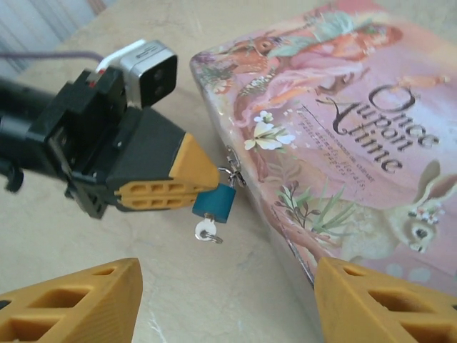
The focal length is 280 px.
fingertip advance needed to reach the pink tin @ column 343, row 128:
113 mm
end effector tip to the key @ column 206, row 230 distance:
85 mm
alignment offset from the gripper's centerline to the pink tin @ column 343, row 128:
Right 76 mm, then up 16 mm
left or right from the gripper to the small blue padlock @ column 216, row 202:
Left
the small blue padlock @ column 216, row 202 forward offset from the gripper tips along the gripper's axis:
86 mm
